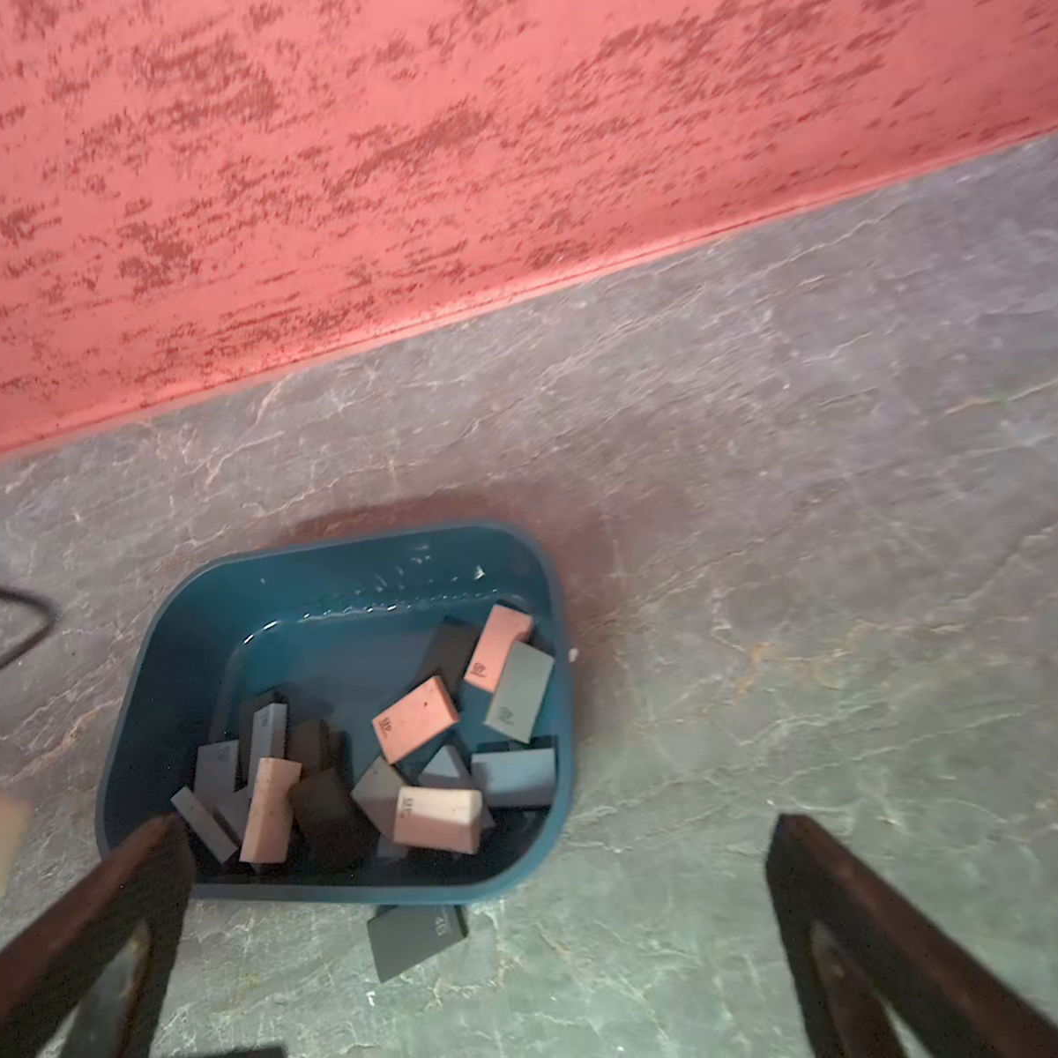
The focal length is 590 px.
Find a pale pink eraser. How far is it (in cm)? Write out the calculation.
Position in the image: (424, 714)
Edge pixels: (380, 741), (449, 696)
Span in pixels = √((449 - 380)² + (741 - 696)²) = 82 px
Physical span ≈ 4.6 cm
Depth = focal length · physical span / span in pixels = 590 · 4.6 / 82 = 33.1 cm
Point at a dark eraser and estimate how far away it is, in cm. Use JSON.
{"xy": [412, 935], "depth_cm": 28.2}
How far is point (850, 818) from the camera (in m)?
0.261
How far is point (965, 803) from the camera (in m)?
0.251
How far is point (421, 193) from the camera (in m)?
0.436
